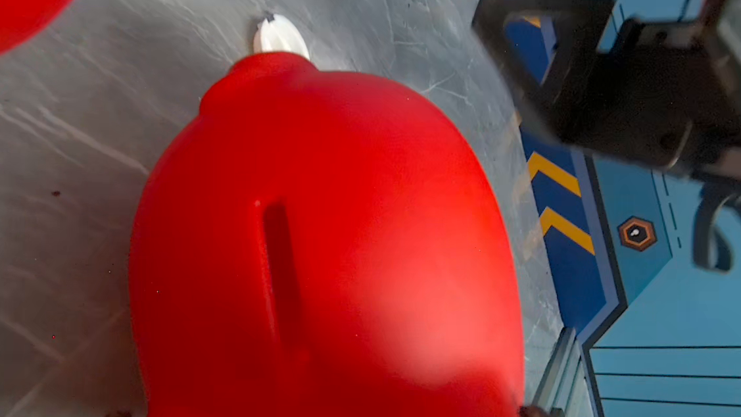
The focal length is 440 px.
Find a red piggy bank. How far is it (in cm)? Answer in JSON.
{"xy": [325, 300], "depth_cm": 8.0}
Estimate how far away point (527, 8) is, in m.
0.188
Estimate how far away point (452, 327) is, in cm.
8.2
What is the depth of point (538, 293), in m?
0.551
